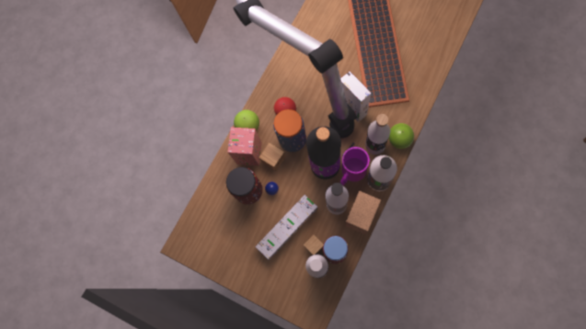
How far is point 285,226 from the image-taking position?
55.07 inches

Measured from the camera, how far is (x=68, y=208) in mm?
2436

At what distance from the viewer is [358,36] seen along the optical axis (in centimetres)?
154.3

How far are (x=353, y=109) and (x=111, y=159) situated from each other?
58.65 inches

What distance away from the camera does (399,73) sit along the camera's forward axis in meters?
1.50

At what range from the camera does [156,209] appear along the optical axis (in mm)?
2400

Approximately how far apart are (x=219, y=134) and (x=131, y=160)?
1.456ft

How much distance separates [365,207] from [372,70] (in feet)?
1.46

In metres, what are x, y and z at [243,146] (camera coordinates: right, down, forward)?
(-0.135, -0.049, 1.363)

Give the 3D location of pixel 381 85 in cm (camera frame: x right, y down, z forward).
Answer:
(26.9, -24.2, 149.7)

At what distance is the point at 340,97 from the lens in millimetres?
1287

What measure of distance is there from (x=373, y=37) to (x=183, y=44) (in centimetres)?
136.0

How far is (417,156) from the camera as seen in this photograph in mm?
2356

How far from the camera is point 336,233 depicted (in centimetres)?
141.7

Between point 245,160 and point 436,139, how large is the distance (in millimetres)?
1256

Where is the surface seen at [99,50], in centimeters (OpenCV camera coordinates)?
(-99.9, -59.4, 263.2)

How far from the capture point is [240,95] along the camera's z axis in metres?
2.51
